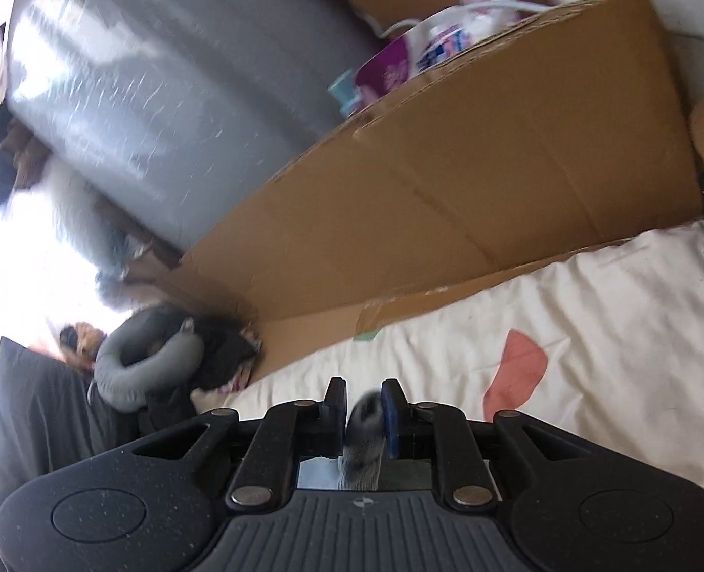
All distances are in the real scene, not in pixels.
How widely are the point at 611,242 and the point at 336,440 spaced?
30.4 centimetres

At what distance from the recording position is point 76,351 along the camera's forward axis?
765 millimetres

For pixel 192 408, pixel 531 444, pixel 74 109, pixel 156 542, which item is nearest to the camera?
pixel 156 542

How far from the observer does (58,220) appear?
625 millimetres

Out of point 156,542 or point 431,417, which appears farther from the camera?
point 431,417

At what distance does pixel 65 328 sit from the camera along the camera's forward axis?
76.6 cm

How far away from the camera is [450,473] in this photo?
0.06 m

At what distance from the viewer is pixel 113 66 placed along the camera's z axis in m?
0.37

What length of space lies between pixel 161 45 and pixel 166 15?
1.68 inches

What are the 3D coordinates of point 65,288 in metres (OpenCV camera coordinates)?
(-0.736, -0.001, 0.741)

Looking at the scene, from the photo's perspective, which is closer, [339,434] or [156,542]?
[156,542]

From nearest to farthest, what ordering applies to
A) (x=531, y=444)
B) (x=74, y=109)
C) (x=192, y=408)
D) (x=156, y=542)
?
(x=156, y=542) < (x=531, y=444) < (x=74, y=109) < (x=192, y=408)

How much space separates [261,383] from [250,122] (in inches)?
15.35

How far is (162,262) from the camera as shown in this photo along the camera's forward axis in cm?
70.2

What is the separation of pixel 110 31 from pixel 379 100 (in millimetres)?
400

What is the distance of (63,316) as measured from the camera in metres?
0.77

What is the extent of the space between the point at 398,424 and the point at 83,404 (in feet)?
2.92

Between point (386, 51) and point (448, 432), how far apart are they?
0.36 m

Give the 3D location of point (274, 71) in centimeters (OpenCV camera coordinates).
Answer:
(-9.9, -27.1, 40.3)

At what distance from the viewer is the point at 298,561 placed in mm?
40

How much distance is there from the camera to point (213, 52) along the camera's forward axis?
36.4cm

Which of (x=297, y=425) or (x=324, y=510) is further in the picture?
(x=297, y=425)

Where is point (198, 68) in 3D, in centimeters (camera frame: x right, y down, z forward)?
(-19.1, -27.0, 37.1)
